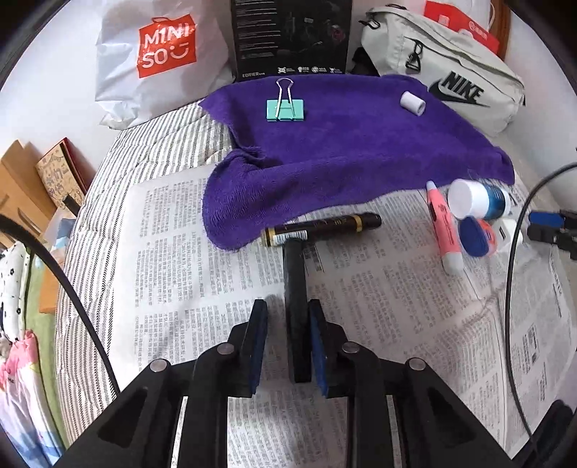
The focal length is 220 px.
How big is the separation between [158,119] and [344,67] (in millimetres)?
355

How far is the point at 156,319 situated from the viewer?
0.123 m

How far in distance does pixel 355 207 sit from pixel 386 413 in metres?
0.145

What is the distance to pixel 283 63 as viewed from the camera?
0.963 feet

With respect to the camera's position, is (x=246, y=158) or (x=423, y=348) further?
(x=246, y=158)

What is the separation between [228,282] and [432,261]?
147 mm

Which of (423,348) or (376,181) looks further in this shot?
(376,181)

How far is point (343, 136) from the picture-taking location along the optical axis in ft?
0.673

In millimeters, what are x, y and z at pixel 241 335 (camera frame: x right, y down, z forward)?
(-18, 35, 86)

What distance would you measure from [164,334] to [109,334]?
0.176 feet

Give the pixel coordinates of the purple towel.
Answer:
(343, 151)

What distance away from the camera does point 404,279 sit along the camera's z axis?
0.438 ft

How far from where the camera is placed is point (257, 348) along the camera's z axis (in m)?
0.083

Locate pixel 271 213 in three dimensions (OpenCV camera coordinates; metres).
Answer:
(-0.009, -0.024, 0.146)

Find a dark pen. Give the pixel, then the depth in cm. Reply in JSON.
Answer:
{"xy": [325, 229], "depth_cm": 14.1}

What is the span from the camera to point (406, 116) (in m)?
0.242

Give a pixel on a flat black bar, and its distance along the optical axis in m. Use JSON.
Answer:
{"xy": [296, 302], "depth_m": 0.110}

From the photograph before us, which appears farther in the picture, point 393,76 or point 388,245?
point 393,76

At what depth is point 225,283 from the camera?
0.136 m

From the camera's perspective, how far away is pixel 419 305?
12.3 cm
